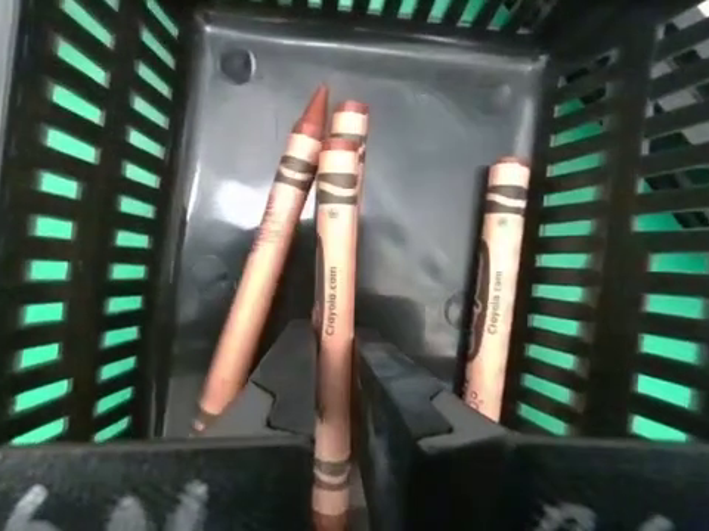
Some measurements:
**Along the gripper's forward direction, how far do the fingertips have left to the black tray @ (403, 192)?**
2.3 cm.

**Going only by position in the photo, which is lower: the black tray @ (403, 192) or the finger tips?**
The finger tips.

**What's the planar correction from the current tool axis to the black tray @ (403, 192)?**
1.8 cm to the right / 3.1 cm up.

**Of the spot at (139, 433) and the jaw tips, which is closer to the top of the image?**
The jaw tips.

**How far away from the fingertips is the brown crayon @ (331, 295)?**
1.7 cm.

